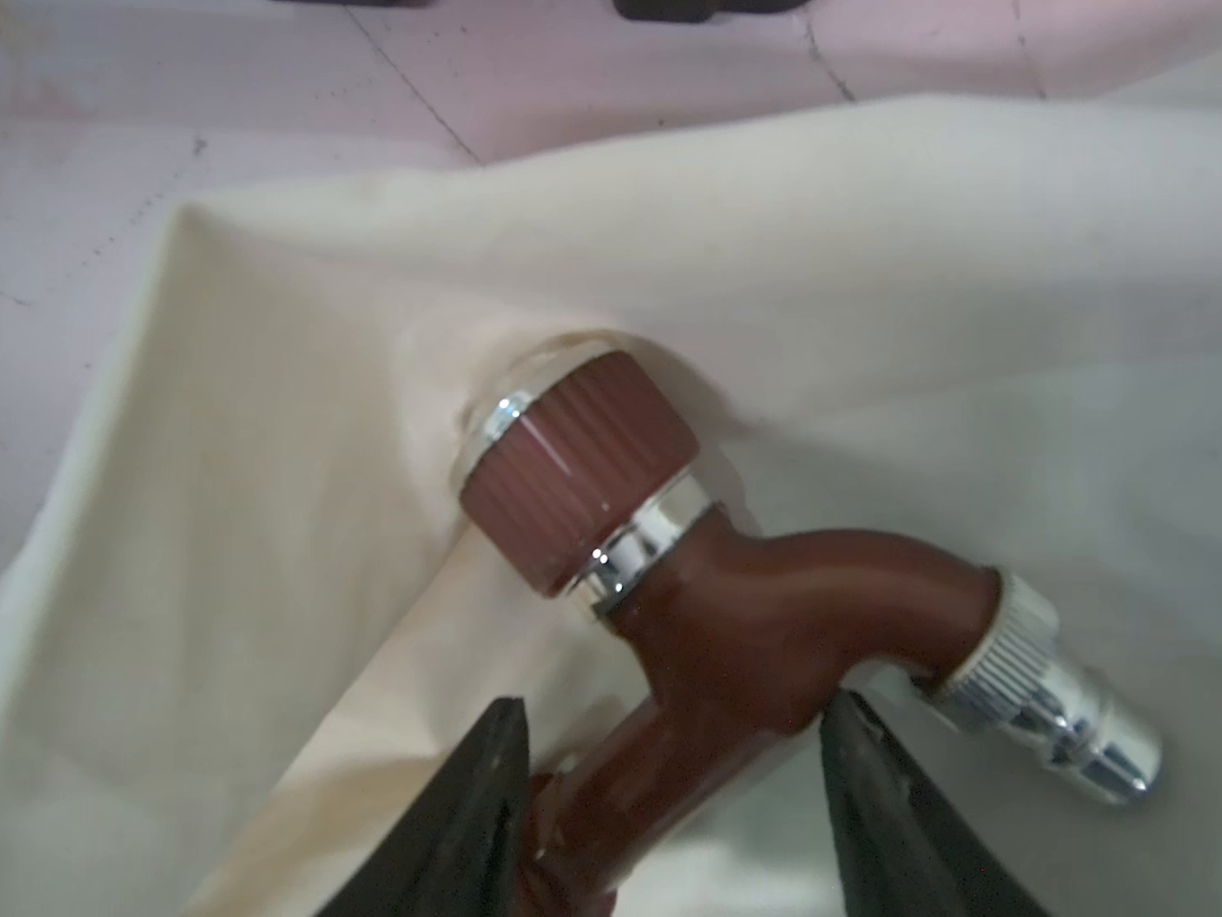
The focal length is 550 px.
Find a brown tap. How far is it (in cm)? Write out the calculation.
Position in the image: (751, 620)
Opposite edges: (582, 344), (777, 742)
Size in the image = √((777 − 582)² + (742 − 344)²) = 443 px
Physical size ≈ 6.5 cm
Distance = focal length × physical size ÷ size in the image = 550 × 6.5 ÷ 443 = 8.1 cm
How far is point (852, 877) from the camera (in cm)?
8.3
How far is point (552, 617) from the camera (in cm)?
12.2
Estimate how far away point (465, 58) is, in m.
0.124
